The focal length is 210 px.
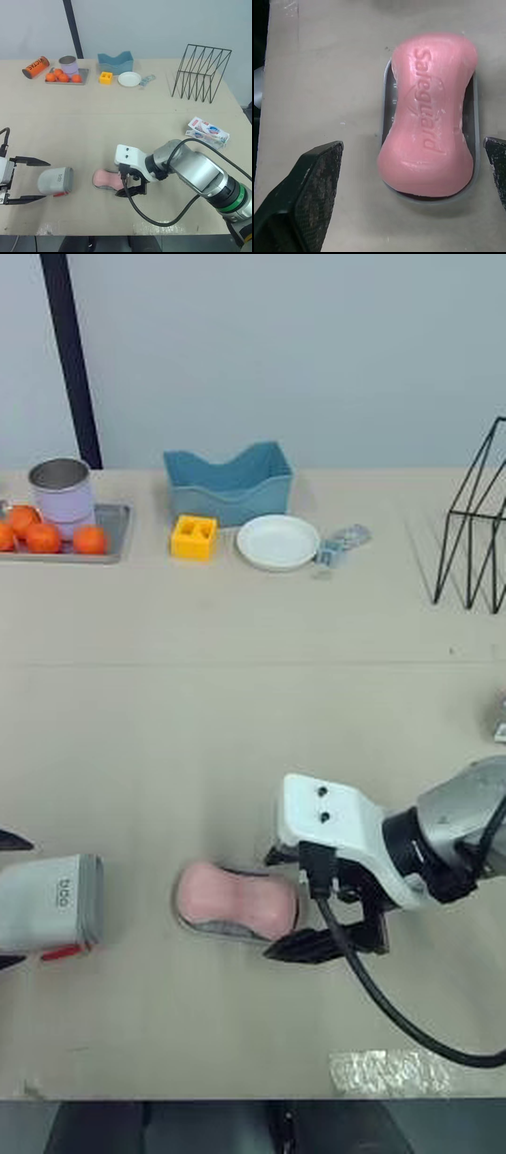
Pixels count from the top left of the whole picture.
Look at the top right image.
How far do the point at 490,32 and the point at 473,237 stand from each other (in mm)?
120

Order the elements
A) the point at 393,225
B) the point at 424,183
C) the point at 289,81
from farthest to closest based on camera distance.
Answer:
the point at 289,81
the point at 393,225
the point at 424,183

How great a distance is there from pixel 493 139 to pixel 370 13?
0.126 metres

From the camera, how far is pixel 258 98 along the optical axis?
0.306 metres

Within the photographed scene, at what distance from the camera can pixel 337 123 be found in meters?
0.136

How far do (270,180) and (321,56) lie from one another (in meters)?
0.094

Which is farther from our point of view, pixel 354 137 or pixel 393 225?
pixel 354 137

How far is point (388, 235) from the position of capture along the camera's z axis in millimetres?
108

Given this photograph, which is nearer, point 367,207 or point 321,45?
point 367,207

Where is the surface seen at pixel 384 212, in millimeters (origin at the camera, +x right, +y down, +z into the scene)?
(2, 47, 111)

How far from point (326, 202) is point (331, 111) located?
2.94 inches

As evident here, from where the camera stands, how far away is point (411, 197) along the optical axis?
0.109 m

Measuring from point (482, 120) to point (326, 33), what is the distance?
13.0cm

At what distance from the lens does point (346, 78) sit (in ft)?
0.473

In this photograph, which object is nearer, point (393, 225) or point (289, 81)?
point (393, 225)

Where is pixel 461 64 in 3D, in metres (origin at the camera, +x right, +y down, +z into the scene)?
(0.039, -0.029, 0.094)

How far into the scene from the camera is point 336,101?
0.141 meters

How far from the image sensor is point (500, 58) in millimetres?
117

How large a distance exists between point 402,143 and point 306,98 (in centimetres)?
8.7

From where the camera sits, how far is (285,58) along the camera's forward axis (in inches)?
6.53

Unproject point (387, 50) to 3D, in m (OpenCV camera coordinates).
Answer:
(0.005, -0.052, 0.141)

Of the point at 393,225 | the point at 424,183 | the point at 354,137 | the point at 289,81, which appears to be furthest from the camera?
the point at 289,81

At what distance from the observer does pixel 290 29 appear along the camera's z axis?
173 millimetres
